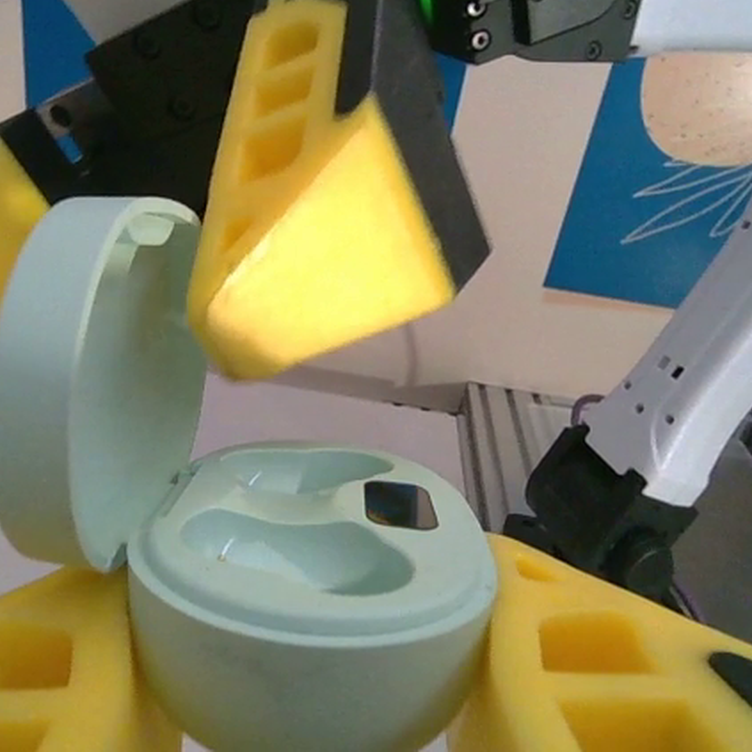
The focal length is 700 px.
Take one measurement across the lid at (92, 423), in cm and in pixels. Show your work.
True size ≈ 3.7 cm
Opposite edges: (80, 564), (113, 199)
Apparent size = √((113 − 80)² + (564 − 199)²) = 366 px
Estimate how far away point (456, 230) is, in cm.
11.3
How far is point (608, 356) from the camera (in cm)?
73.7
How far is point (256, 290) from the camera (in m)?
0.089
